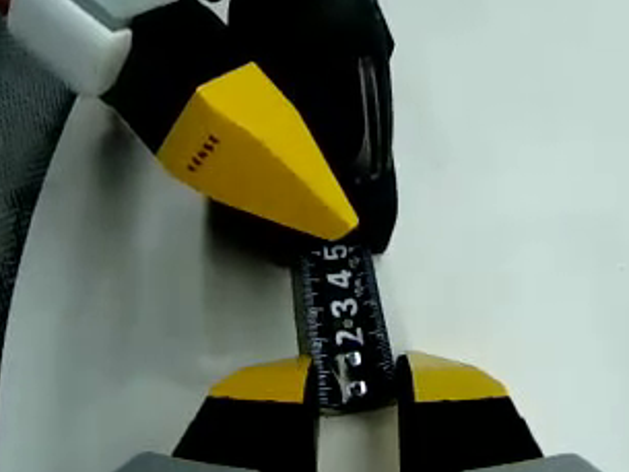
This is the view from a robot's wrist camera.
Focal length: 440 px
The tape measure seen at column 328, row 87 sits 10.6 cm from the camera.
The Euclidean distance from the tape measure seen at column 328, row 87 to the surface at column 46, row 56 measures 7.3 cm.
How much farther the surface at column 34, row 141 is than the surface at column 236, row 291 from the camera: 5.4 cm.
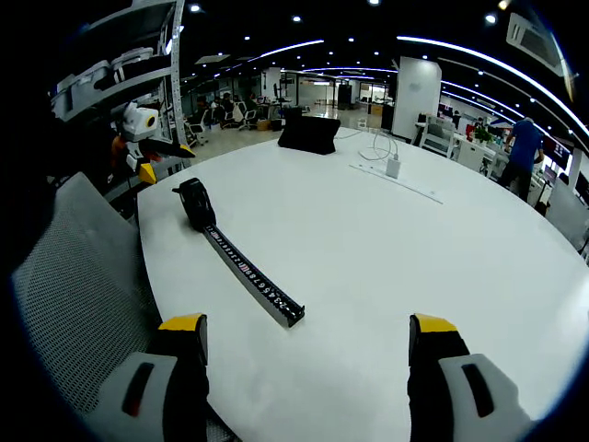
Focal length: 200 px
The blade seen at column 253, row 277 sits 24.0 cm from the camera.
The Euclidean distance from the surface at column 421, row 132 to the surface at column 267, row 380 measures 386.0 cm.
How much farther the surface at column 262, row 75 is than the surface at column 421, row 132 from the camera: 198.0 cm.
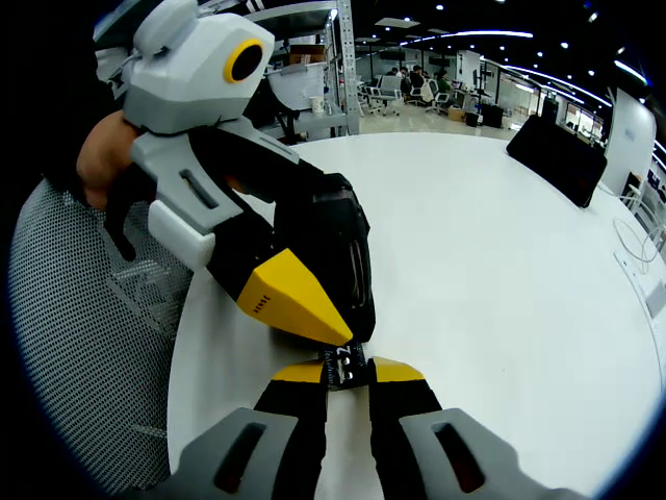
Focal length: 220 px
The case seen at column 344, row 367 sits 11.1 cm from the camera.
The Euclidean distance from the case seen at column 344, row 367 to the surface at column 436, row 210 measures 18.3 cm.
